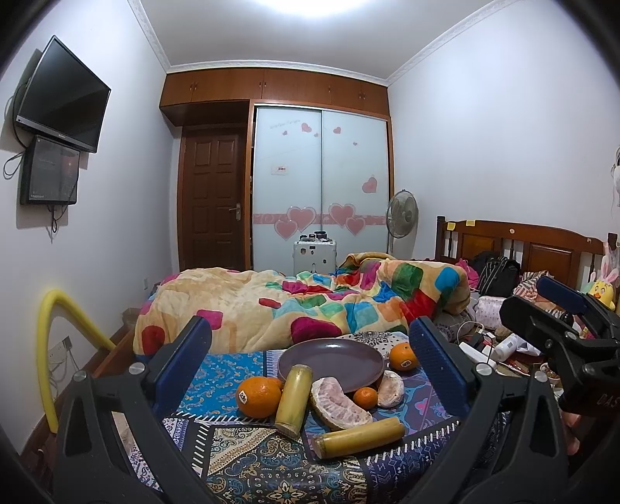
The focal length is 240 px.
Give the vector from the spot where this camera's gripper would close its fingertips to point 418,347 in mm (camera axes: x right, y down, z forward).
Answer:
(51, 12, -33)

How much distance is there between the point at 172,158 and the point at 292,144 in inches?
61.53

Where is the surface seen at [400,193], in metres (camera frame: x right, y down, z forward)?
(0.786, -0.493, 1.950)

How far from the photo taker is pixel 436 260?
1.763m

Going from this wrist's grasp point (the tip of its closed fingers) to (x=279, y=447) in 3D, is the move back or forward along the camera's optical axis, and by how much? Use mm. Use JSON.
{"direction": "forward", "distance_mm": 87}

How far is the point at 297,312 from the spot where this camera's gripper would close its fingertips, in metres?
0.591

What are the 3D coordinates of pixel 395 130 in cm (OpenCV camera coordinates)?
(93.2, -131.8, 229.0)

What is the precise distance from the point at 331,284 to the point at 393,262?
374mm

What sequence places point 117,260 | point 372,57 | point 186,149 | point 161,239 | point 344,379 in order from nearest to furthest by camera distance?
point 344,379 → point 117,260 → point 372,57 → point 161,239 → point 186,149

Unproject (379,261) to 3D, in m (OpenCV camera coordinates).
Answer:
(0.331, 0.054, 1.120)

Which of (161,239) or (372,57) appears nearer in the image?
(372,57)

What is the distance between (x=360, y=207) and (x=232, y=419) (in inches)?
92.06

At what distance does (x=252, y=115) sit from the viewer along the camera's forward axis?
2032 millimetres

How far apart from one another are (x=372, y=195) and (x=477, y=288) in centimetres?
157.5

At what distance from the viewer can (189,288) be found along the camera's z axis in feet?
2.622

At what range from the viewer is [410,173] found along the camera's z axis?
2129 millimetres

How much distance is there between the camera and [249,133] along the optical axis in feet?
6.757

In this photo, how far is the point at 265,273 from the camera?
1.221 m

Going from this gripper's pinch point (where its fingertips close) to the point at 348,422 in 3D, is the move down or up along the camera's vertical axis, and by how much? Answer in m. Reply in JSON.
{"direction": "down", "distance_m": 0.187}

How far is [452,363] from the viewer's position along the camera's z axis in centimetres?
7.1

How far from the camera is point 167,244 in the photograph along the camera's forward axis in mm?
2506

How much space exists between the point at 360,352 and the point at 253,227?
6.411ft

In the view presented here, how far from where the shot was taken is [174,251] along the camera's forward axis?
102.99 inches

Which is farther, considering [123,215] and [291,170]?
[291,170]

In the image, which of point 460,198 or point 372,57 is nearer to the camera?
point 460,198

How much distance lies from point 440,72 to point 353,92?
106.2 cm

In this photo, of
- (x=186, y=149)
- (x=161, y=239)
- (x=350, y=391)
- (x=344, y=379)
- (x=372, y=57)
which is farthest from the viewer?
(x=186, y=149)
